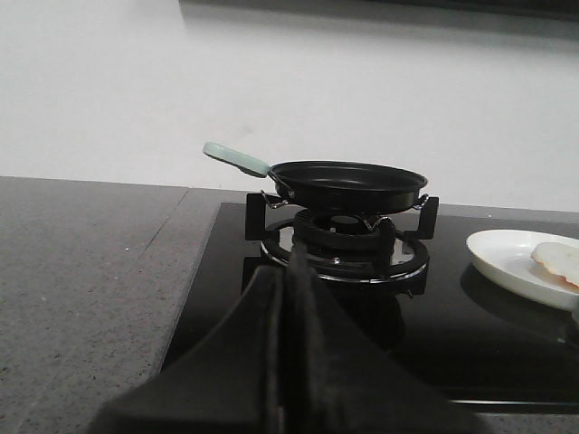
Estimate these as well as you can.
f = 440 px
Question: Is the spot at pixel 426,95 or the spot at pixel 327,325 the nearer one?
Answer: spot at pixel 327,325

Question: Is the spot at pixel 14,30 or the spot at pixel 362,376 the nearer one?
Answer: spot at pixel 362,376

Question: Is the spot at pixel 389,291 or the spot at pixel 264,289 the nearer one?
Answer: spot at pixel 264,289

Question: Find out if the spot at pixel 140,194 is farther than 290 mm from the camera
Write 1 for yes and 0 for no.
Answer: 1

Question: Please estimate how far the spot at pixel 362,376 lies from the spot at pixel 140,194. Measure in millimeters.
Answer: 653

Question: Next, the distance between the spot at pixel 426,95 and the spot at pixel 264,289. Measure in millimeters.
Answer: 681

